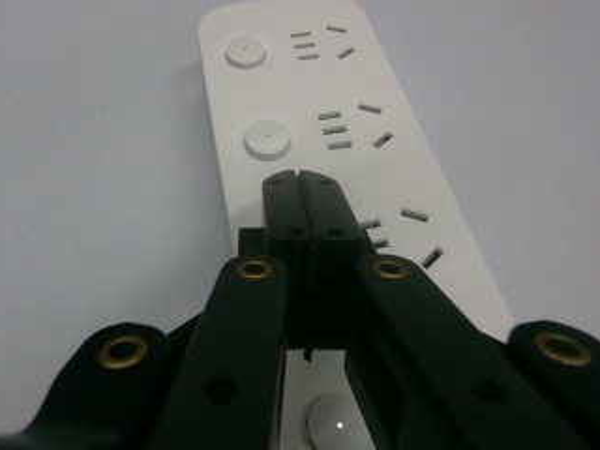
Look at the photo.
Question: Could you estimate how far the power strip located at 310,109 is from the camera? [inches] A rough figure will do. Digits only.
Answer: 6

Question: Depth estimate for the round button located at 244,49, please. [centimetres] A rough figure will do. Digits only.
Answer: 15

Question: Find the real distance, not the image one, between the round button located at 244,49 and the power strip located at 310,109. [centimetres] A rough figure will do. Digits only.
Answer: 4

